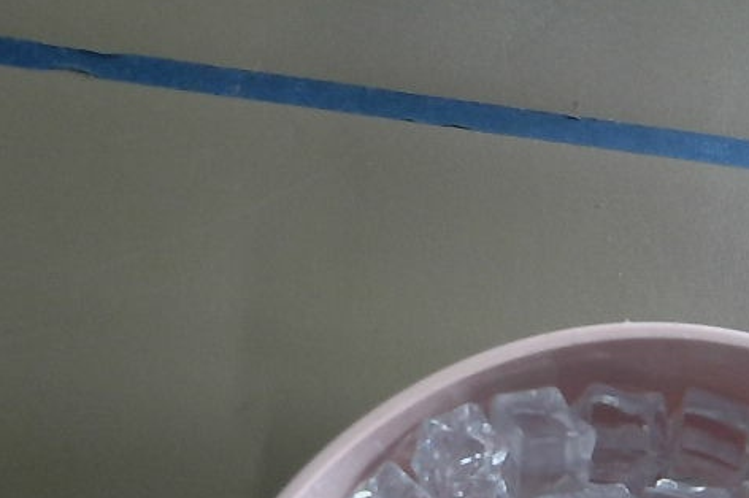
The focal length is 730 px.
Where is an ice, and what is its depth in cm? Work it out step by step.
Position in the image: (721, 430)
Edges: (700, 482), (729, 399)
Span in the image = sqrt((729 - 700)^2 + (482 - 399)^2) = 88 px
Actual span: about 2.5 cm
Depth = focal length * actual span / span in the image = 730 * 2.5 / 88 = 20.7 cm
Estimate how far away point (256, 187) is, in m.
0.256
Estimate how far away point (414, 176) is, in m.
0.258
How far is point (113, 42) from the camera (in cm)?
25.6
